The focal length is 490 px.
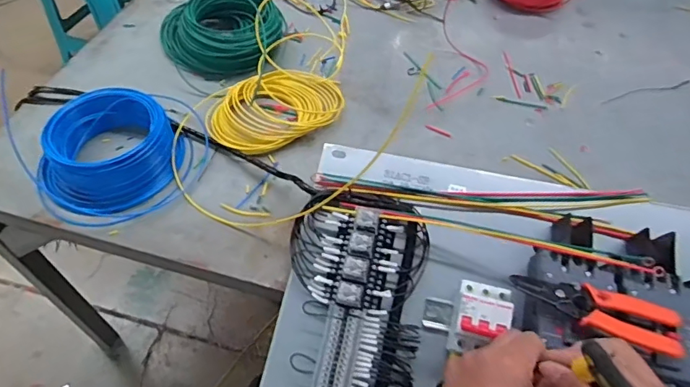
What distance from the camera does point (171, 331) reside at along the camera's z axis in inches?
47.72

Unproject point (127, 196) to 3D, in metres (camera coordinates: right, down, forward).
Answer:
(-0.320, 0.004, 0.700)

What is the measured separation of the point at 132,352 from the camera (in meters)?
1.175

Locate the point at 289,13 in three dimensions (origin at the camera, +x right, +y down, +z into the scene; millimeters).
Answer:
(-114, -370, 972)

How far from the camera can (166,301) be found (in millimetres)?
1254

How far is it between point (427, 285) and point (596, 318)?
181 mm

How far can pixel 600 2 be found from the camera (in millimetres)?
1005

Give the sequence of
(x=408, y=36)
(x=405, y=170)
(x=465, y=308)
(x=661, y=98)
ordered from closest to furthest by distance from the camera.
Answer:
(x=465, y=308)
(x=405, y=170)
(x=661, y=98)
(x=408, y=36)

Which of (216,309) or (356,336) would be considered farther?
(216,309)

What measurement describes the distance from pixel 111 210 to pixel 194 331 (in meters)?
0.615

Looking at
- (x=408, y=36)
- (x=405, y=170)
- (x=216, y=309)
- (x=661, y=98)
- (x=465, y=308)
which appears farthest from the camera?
(x=216, y=309)

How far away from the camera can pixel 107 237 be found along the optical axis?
2.203 feet

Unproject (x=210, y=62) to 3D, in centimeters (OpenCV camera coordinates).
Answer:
(-24.7, -24.0, 86.7)

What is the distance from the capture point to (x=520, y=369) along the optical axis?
1.467ft

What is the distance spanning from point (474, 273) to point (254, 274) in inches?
10.88

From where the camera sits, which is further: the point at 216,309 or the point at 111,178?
the point at 216,309

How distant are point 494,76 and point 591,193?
1.151ft

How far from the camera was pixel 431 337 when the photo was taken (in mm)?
575

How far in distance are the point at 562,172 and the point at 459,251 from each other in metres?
0.255

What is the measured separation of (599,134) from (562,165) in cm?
9.0

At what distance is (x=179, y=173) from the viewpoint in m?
0.737

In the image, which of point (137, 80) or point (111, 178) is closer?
point (111, 178)

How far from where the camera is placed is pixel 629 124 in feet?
2.624
